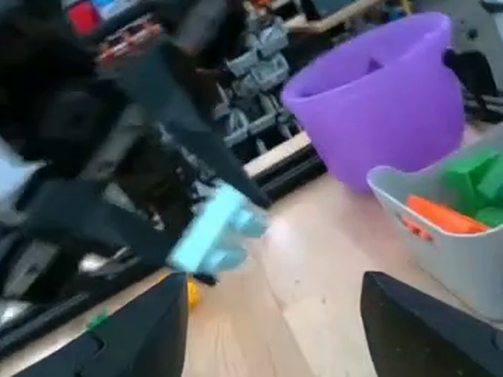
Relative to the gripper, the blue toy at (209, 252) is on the left.
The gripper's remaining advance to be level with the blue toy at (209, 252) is 1.8 in.
